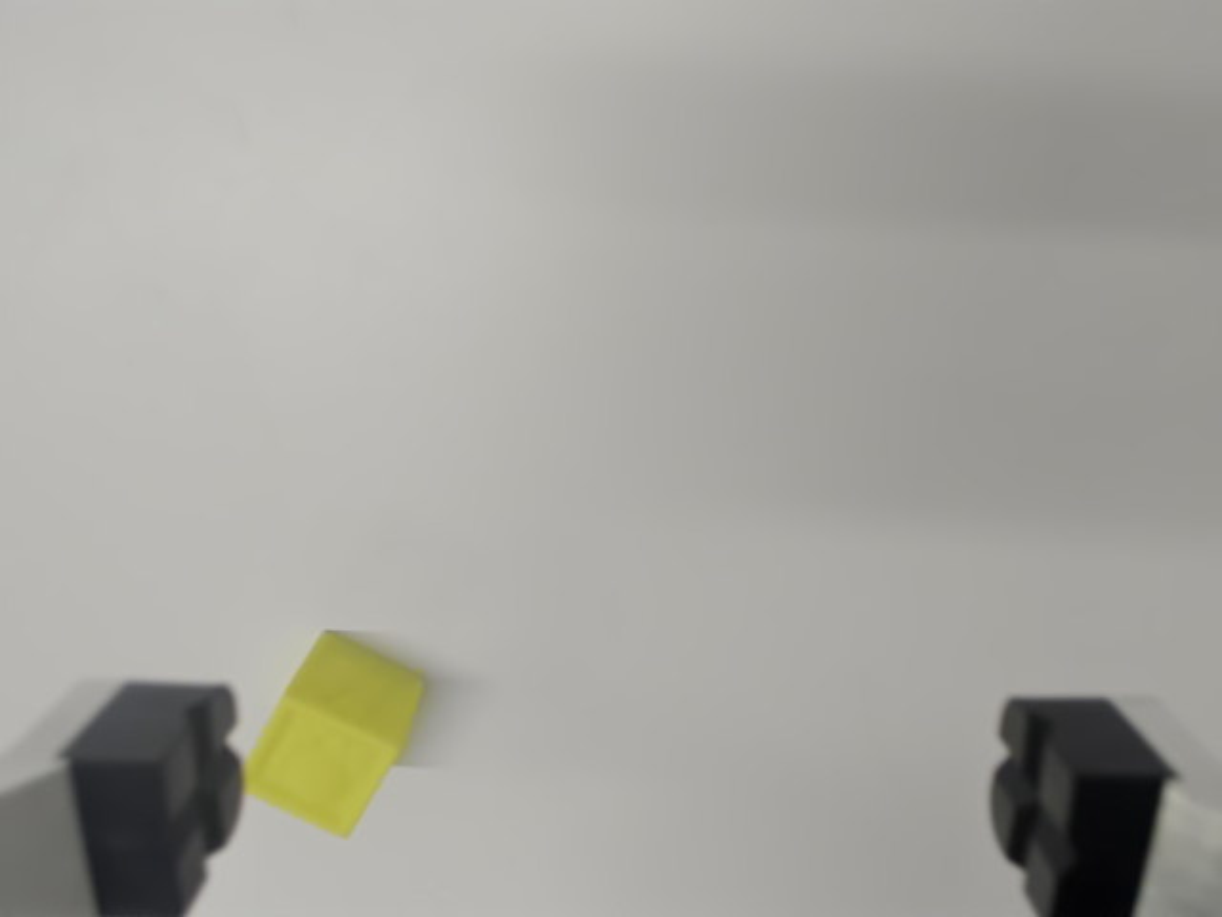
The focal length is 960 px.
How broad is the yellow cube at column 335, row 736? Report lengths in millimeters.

57 millimeters

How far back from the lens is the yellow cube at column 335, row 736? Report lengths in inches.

16.3 inches

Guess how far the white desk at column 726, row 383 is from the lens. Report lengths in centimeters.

41.5 centimeters

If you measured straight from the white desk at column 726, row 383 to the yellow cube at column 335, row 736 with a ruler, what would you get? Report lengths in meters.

0.225 meters

